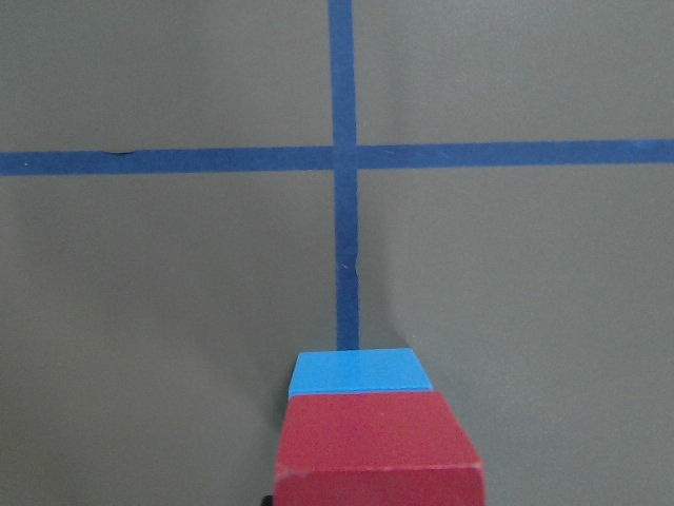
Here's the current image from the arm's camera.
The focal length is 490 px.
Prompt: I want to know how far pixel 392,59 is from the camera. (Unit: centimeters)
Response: 20.5 centimeters

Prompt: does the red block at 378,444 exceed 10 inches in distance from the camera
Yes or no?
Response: no

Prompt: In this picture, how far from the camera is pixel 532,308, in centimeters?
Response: 21.4 centimeters

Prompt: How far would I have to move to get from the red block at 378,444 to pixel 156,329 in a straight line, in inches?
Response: 5.0 inches

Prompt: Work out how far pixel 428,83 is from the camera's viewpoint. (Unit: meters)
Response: 0.206 meters

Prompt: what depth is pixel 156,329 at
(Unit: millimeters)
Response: 216 millimeters

